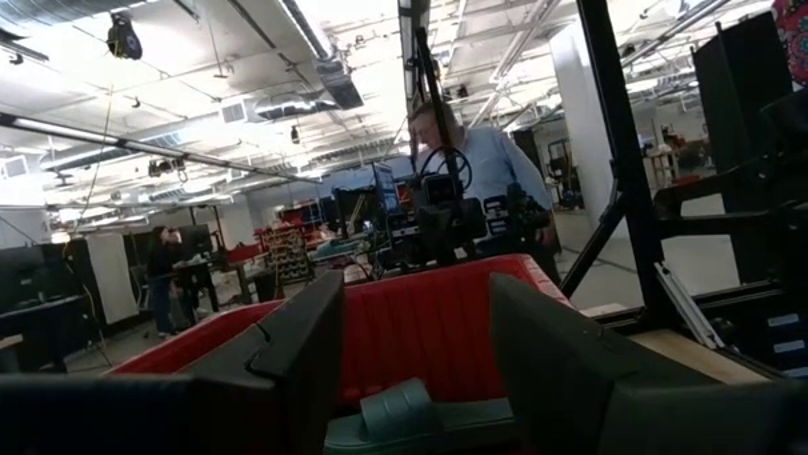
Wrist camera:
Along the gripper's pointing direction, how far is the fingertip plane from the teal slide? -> 0.272 m
